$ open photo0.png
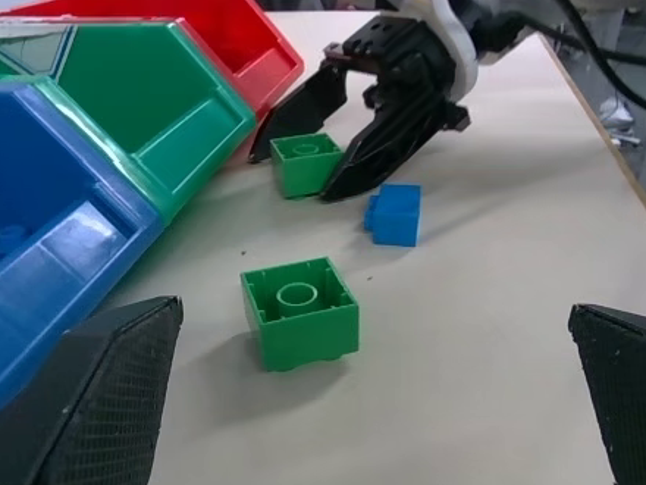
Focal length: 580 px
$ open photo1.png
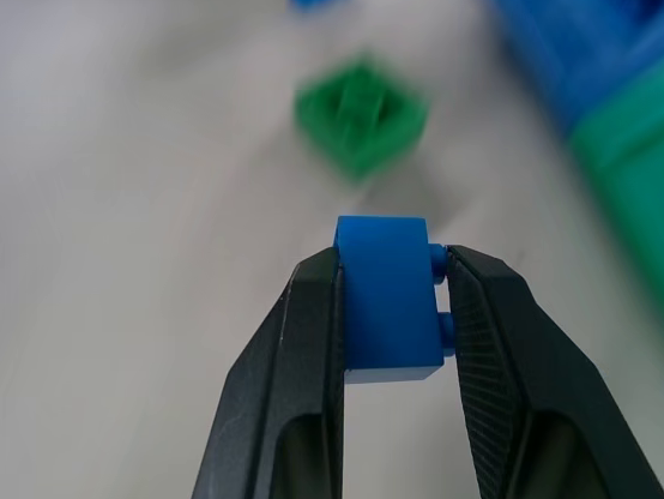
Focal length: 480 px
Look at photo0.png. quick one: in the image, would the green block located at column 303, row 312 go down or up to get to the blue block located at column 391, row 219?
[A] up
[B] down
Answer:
[A] up
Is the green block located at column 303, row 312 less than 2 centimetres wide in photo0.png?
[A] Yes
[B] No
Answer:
[B] No
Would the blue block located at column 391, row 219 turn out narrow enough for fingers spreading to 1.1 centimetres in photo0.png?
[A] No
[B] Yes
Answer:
[A] No
